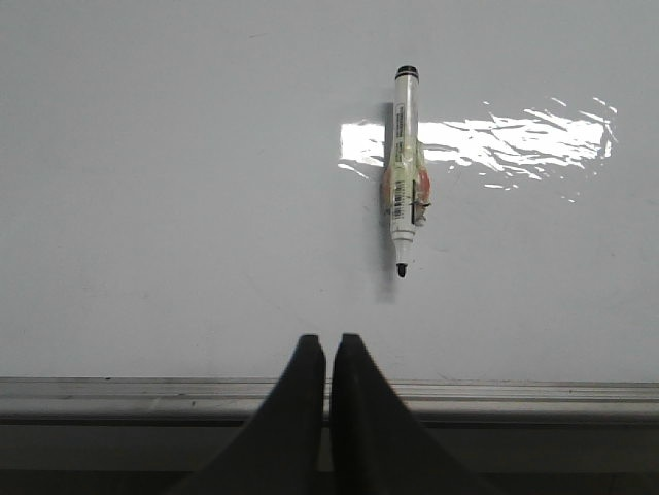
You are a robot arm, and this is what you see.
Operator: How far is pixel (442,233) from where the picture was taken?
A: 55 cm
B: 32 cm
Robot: B
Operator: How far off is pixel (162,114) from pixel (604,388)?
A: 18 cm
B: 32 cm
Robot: B
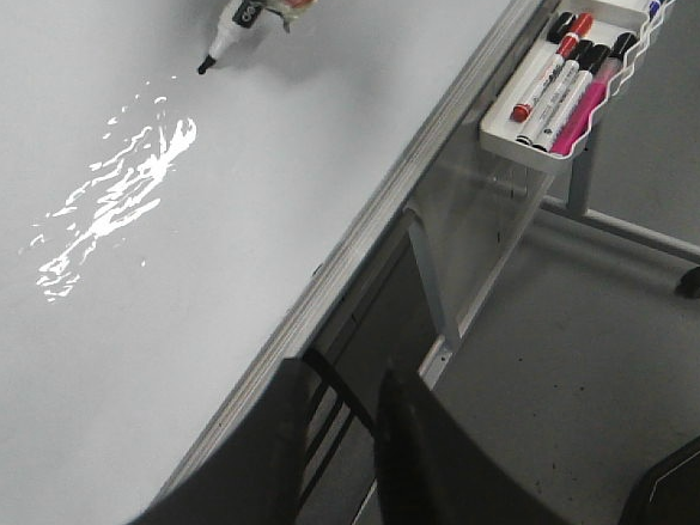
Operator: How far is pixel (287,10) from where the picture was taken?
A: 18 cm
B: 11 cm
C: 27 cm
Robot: C
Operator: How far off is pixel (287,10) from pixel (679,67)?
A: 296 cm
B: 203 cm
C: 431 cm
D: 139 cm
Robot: D
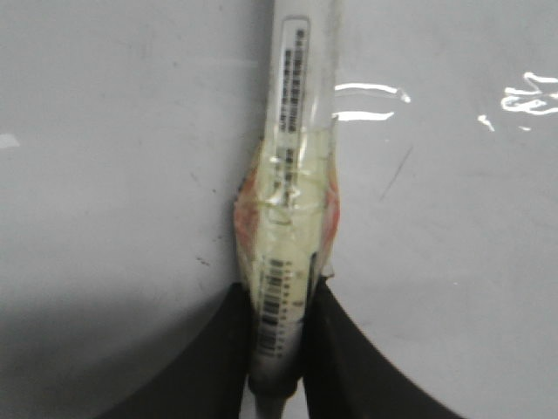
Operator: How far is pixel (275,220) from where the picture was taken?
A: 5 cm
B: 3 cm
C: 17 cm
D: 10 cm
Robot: D
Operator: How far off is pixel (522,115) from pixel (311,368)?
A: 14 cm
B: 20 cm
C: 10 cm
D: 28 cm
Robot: C
